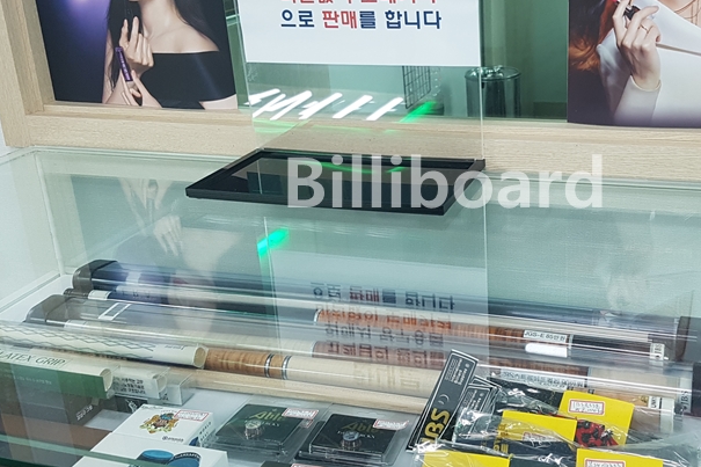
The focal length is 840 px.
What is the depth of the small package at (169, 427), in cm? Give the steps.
Edge pixels: (125, 420), (211, 432)
Physical size ≈ 8.2 cm
Size in pixels = √((211 - 125)² + (432 - 420)²) = 87 px
Depth = focal length · physical size / size in pixels = 840 · 8.2 / 87 = 79.2 cm
